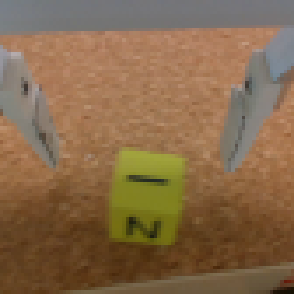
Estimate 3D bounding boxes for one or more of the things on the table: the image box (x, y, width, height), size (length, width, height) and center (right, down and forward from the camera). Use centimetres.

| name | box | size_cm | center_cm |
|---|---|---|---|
| yellow cube | [108, 147, 78, 98] | [5.3, 3.4, 3.6] | [0.1, 2.0, 19.5] |

